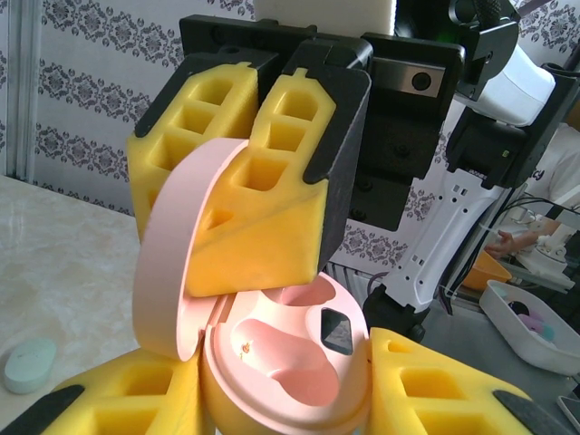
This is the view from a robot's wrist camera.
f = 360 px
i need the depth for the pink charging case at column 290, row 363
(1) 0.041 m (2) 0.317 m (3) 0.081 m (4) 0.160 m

(3) 0.081 m

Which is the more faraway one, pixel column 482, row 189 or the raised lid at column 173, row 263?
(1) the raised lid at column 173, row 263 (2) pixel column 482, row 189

(2) pixel column 482, row 189

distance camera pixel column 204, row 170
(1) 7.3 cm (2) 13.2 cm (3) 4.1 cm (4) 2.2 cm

(1) 7.3 cm

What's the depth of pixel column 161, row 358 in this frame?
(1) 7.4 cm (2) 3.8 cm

(1) 7.4 cm

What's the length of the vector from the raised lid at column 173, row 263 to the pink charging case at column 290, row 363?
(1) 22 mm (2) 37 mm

(2) 37 mm

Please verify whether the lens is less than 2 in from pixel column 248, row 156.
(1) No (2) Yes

(1) No

